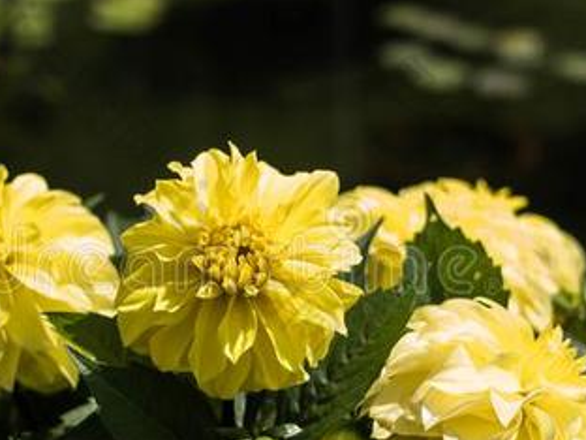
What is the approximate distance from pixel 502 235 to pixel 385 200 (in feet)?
0.36

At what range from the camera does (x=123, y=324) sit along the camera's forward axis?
97cm

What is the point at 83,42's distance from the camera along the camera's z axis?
5.44m

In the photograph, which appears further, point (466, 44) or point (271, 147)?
point (466, 44)

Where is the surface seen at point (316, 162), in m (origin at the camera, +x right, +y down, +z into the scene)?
(0.07, -0.18, 4.43)

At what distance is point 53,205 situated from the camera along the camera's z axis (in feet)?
3.74

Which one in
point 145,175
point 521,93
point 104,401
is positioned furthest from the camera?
point 521,93

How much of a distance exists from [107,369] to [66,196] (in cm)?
21

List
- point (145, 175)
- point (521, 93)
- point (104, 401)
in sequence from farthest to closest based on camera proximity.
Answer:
1. point (521, 93)
2. point (145, 175)
3. point (104, 401)

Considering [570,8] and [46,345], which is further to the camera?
[570,8]

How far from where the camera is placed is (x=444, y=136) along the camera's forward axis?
188 inches

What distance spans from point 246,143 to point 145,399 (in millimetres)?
3581

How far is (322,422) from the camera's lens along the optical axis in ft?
3.28

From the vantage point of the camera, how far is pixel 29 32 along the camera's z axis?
17.8 feet

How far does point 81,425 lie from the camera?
1.07m

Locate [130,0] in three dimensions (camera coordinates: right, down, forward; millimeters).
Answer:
(-649, -873, 5695)

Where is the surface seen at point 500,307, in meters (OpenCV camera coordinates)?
(0.15, 0.06, 1.04)

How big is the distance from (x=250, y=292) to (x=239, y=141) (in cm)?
362

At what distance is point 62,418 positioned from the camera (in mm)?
1130

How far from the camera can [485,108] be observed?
198 inches

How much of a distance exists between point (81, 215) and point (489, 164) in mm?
3569

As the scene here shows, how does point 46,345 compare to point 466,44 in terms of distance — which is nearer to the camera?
point 46,345

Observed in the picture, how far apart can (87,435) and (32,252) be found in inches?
5.7
